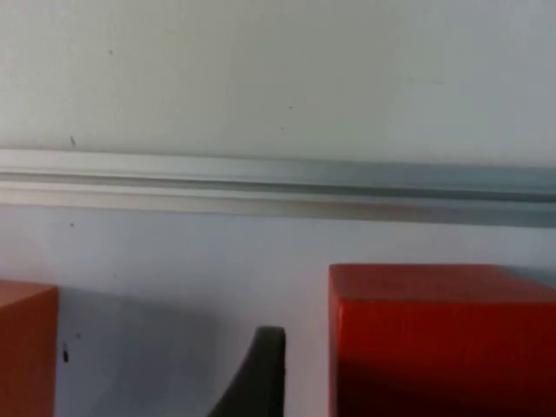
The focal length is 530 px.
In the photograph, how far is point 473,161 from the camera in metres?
0.147

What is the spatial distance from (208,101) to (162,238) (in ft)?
0.138

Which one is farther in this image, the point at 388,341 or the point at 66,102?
the point at 66,102

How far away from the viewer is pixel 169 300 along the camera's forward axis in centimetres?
15.5

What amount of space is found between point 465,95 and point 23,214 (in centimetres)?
13.1

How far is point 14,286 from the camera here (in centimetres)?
15.2

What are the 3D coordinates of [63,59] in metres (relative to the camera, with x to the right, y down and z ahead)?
(-0.062, -0.048, 0.156)

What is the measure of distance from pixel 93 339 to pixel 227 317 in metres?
0.040

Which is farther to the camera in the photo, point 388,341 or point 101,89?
point 101,89

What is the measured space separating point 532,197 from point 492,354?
0.063m

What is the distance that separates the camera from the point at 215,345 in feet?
0.507

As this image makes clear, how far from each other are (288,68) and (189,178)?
1.67 inches

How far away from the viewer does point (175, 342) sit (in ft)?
0.510

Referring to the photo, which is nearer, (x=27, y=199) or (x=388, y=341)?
(x=388, y=341)

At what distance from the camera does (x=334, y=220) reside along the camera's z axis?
14.9 centimetres

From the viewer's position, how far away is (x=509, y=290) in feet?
0.367

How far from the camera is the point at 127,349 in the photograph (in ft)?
0.514

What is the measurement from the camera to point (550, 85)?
0.147 meters

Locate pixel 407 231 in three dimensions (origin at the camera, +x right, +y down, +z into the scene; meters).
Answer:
(0.036, 0.002, 0.148)

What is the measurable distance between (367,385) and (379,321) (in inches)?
0.50

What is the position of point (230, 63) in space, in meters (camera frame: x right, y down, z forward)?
(-0.013, -0.046, 0.153)
